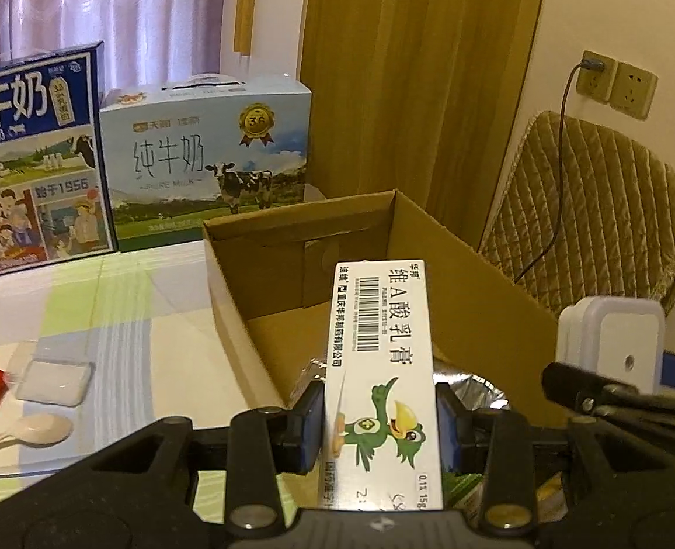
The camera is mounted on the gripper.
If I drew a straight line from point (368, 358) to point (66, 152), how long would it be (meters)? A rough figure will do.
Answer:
0.49 meters
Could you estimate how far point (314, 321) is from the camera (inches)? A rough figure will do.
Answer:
19 inches
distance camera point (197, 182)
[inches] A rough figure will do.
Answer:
21 inches
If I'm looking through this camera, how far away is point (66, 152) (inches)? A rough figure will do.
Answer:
18 inches
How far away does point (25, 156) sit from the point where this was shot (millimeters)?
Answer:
423 millimeters
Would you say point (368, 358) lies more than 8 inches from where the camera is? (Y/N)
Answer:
N
